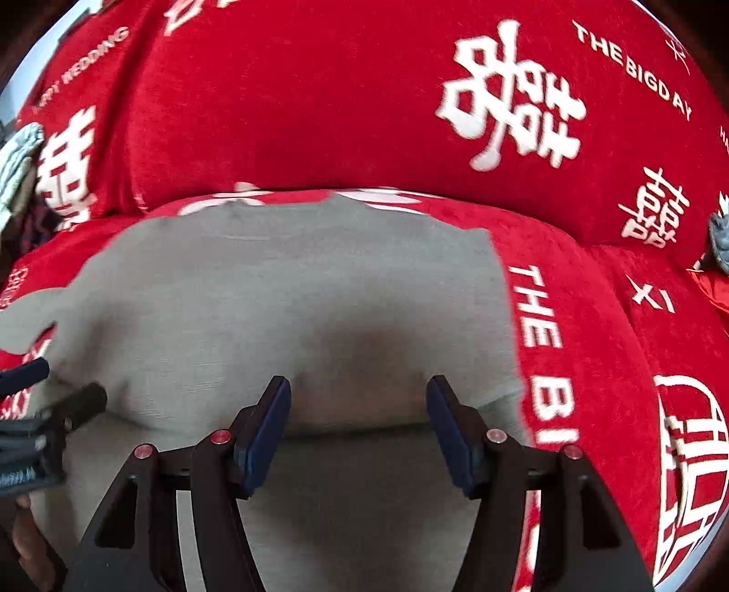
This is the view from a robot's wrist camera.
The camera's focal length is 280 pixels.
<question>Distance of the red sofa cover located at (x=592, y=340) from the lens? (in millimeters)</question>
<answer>Around 172 mm.</answer>
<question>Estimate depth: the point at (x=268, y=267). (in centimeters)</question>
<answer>Around 21.3 cm.</answer>
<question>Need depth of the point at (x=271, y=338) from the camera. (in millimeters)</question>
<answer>Around 167 mm.</answer>
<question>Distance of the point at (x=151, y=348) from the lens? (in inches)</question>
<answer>Around 6.3 in.</answer>
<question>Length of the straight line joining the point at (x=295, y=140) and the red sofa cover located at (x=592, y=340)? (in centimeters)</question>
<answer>Around 36.6 cm.</answer>
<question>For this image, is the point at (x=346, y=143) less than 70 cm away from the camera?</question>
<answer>Yes.</answer>
